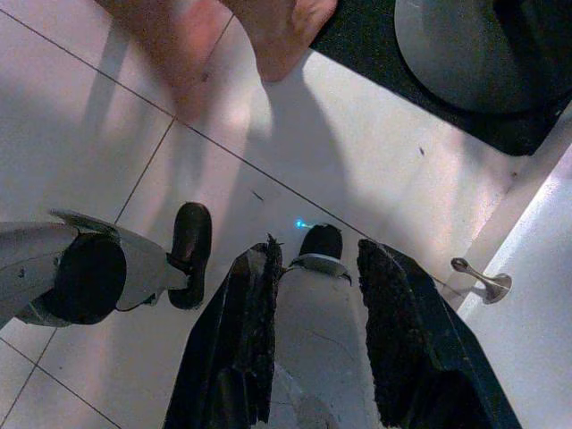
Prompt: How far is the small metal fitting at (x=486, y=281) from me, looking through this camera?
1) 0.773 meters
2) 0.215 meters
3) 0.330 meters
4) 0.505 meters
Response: 4

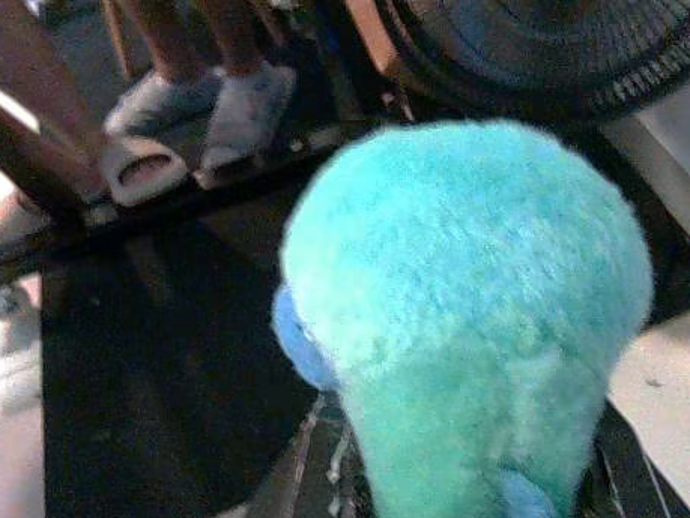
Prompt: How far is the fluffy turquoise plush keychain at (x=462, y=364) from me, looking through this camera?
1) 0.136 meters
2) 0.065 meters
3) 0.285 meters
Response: 2

